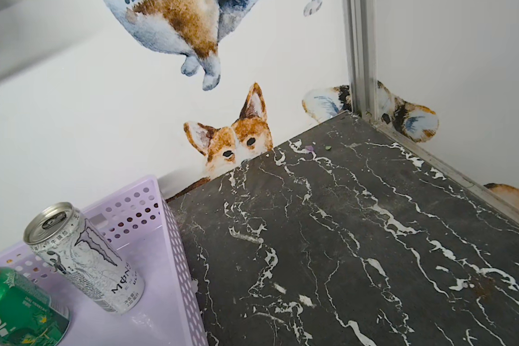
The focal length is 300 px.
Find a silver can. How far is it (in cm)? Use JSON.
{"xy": [62, 237], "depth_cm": 30.6}
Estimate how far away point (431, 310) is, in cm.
28.9
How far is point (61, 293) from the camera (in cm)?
45.2
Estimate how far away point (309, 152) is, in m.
0.508
